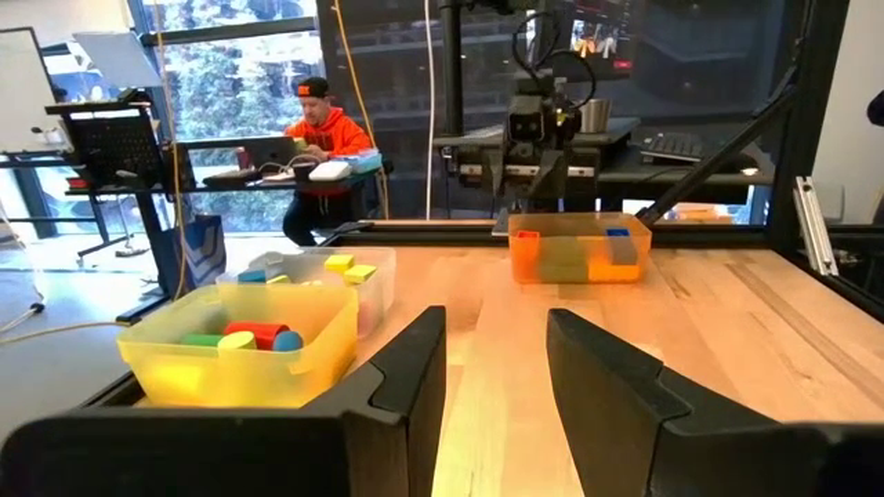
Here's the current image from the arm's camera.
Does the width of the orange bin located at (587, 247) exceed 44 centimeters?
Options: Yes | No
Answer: No
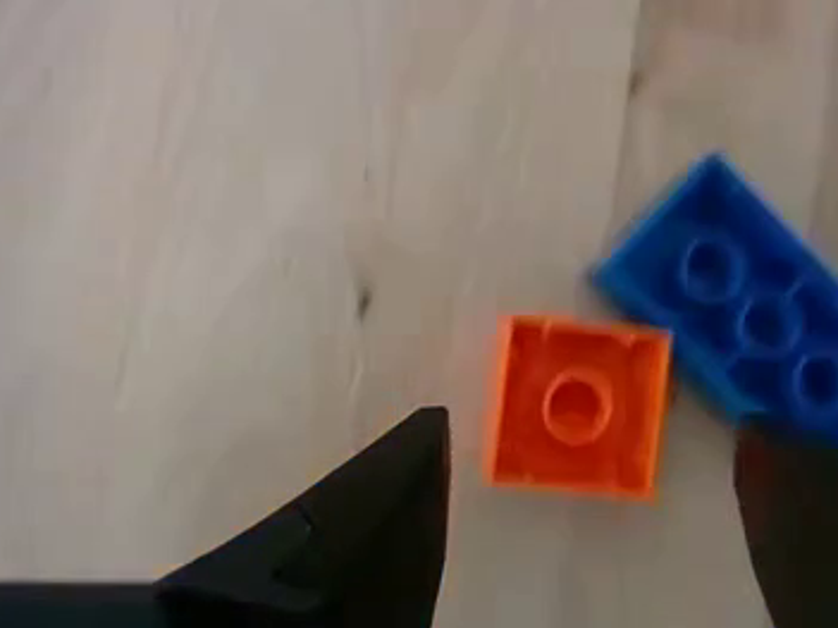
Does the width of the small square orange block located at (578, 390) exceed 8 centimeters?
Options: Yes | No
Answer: No
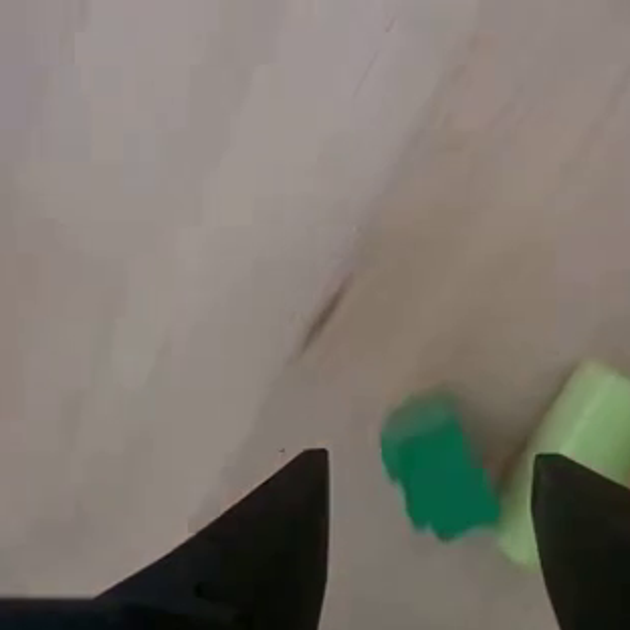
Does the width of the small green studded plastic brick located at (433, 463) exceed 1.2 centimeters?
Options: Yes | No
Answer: Yes
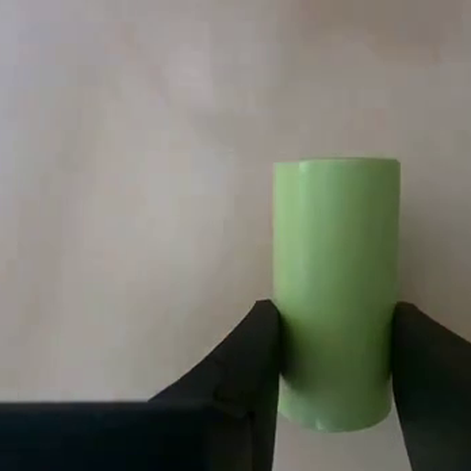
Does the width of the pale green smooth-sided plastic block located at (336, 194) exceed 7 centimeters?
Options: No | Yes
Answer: No
